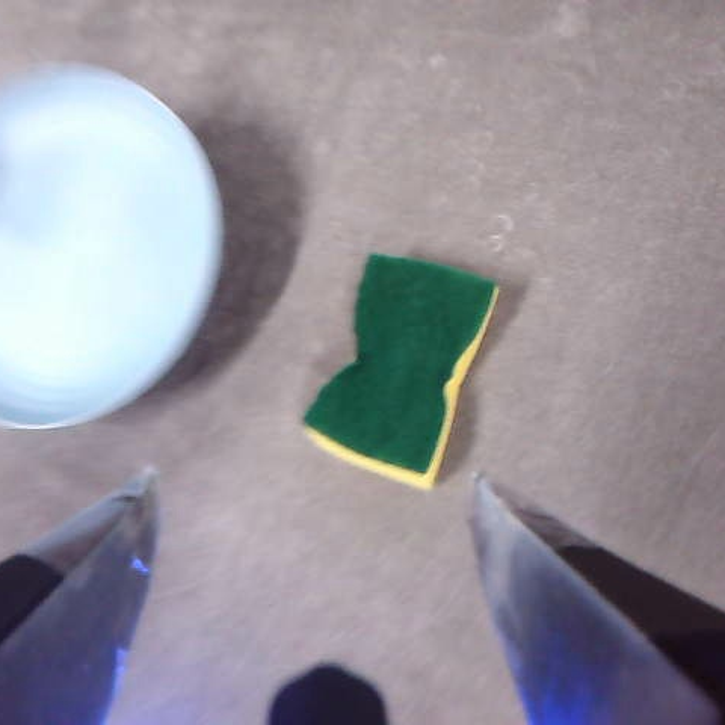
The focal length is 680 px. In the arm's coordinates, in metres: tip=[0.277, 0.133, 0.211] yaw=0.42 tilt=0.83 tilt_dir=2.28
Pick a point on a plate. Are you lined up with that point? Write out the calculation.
Plate: at (50, 249)
Where the gripper would land if it went straight down: (446, 591)
Gap right in the image ≈ -0.224 m
Gap up in the image ≈ 0.201 m
Image right, in the arm's axes = (cos(yaw), sin(yaw)) = (cos(0.42), sin(0.42)) = (0.913, 0.408)
Image up, in the arm's axes = (-sin(yaw), cos(yaw)) = (-0.408, 0.913)
Move = gap right × image right + gap up × image up = -0.224 × (0.913, 0.408) + 0.201 × (-0.408, 0.913) = (-0.287, 0.092) m
Target = tip + move = (0.277, 0.133) + (-0.287, 0.092) = (-0.010, 0.225) m
Length of the move = √((-0.287)² + 0.092²) = 0.301 m
Lined up (within 0.02 m)? 0.301 ≥ 0.02, so no
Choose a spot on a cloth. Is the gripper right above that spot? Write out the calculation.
Cloth: at (404, 367)
Where the gripper would land if it went straight down: (446, 591)
Gap right in the image ≈ -0.008 m
Gap up in the image ≈ 0.097 m
Image right, in the arm's axes = (cos(yaw), sin(yaw)) = (cos(0.42), sin(0.42)) = (0.913, 0.408)
Image up, in the arm's axes = (-sin(yaw), cos(yaw)) = (-0.408, 0.913)
Move = gap right × image right + gap up × image up = -0.008 × (0.913, 0.408) + 0.097 × (-0.408, 0.913) = (-0.047, 0.085) m
Target = tip + move = (0.277, 0.133) + (-0.047, 0.085) = (0.230, 0.218) m
Length of the move = √((-0.047)² + 0.085²) = 0.097 m
Lined up (within 0.02 m)? 0.097 ≥ 0.02, so no
